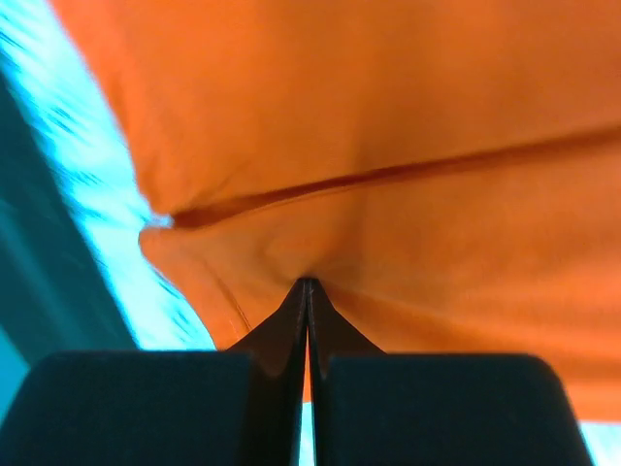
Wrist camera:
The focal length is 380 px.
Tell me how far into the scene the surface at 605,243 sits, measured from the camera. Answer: Around 102mm.
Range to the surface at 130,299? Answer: Around 195mm.
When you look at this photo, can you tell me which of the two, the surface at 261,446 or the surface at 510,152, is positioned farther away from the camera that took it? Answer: The surface at 510,152 is further away.
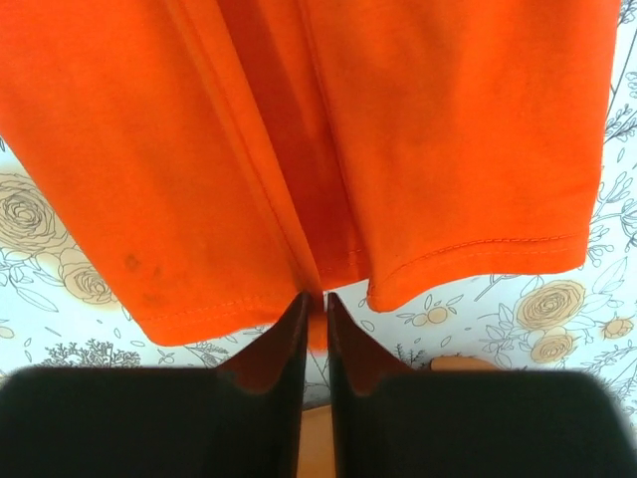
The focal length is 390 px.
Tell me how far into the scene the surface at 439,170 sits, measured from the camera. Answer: Around 157mm.
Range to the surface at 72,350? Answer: Around 210mm.
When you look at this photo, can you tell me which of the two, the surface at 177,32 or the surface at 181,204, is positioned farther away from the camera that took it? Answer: The surface at 181,204 is further away.
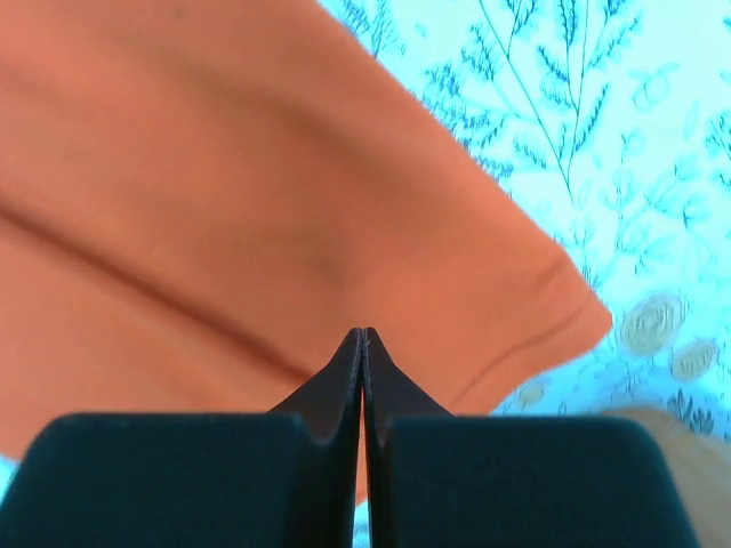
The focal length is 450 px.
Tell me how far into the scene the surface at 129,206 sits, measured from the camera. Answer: Around 152mm.
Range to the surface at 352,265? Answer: Around 176mm.
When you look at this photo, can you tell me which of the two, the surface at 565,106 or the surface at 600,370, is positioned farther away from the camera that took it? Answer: The surface at 600,370 is further away.
